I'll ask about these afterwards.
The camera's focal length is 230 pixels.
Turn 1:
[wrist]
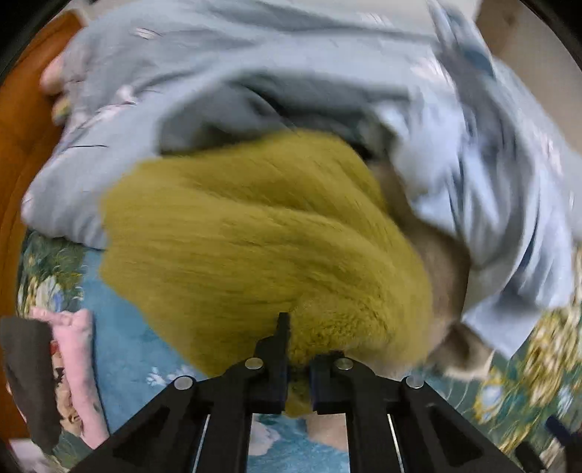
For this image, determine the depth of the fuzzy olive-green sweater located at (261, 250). 4.7 inches
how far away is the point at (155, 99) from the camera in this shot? 11.5 inches
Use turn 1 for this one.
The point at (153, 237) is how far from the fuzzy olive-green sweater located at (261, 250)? 3.1 inches
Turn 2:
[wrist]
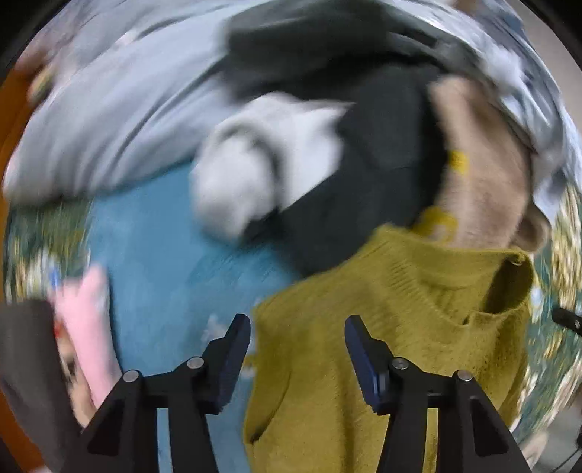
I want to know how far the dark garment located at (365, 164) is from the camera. 6.8 inches
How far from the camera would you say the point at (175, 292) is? 10.0 inches
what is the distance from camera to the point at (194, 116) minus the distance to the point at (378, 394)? 6.8 inches
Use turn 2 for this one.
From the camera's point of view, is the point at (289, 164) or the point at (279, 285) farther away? the point at (279, 285)
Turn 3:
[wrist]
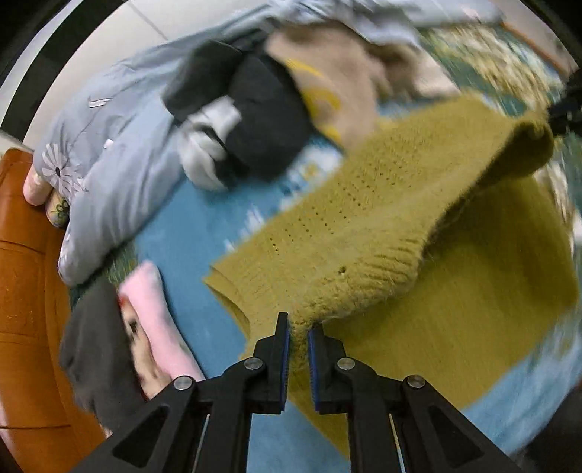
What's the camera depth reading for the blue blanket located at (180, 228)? 15.9 inches
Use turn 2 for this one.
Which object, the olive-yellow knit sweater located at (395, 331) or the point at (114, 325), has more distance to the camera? the point at (114, 325)
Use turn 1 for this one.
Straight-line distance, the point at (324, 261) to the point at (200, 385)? 3.1 inches
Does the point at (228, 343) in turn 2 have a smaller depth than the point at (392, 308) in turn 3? yep
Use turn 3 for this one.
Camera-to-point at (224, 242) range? 13.9 inches
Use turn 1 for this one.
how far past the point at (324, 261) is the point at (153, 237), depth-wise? 0.9 inches
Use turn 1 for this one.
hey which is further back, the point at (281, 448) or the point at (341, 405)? the point at (281, 448)
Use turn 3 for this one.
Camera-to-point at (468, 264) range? 7.1 inches
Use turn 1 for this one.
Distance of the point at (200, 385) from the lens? 2.5 inches
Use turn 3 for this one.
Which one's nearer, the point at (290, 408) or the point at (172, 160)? the point at (290, 408)
